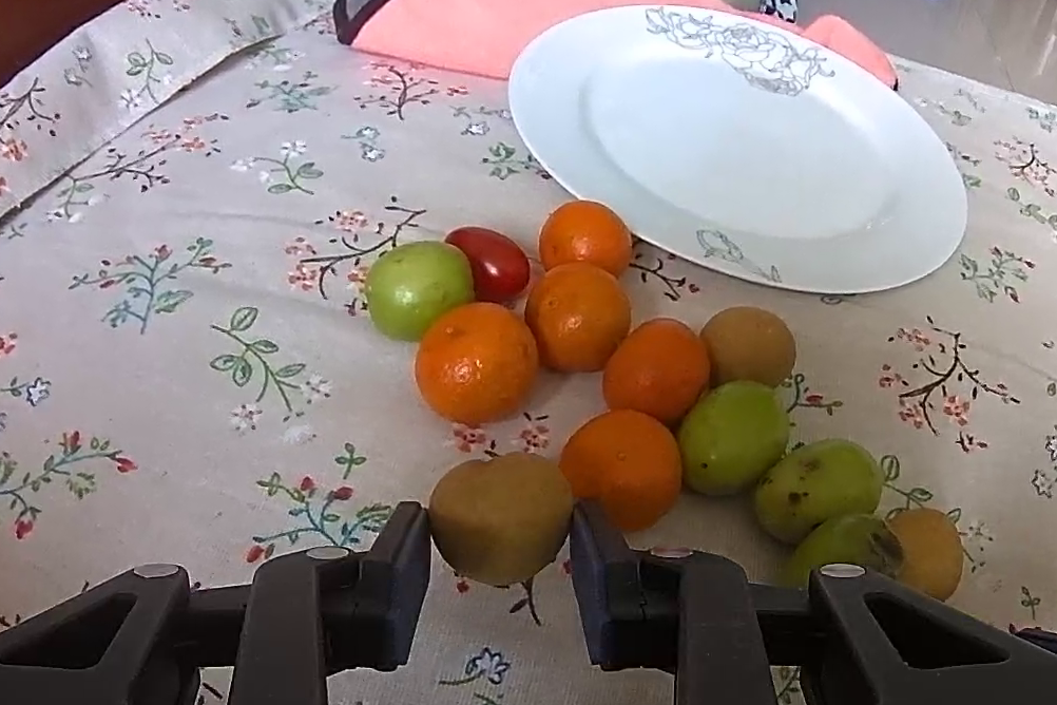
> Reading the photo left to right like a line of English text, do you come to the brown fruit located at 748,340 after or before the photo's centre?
After
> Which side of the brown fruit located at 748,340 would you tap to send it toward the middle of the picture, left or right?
Right
